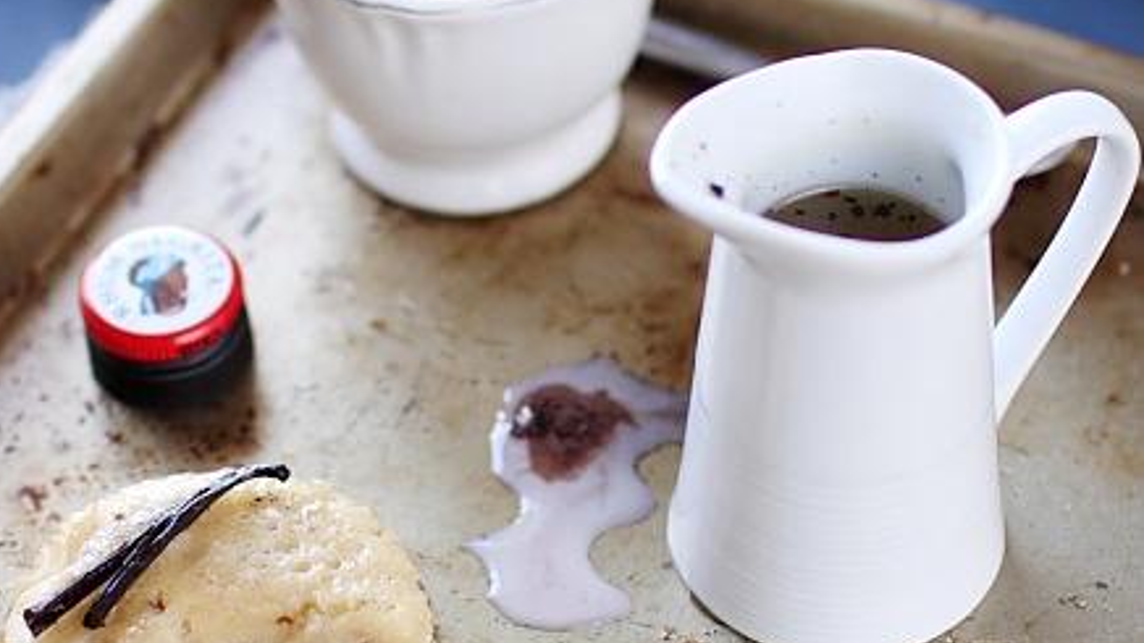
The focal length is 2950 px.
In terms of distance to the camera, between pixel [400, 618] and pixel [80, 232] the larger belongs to pixel [80, 232].
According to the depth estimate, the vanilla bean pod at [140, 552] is 25.2 in from the camera.
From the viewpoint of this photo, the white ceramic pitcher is 23.7 in away.
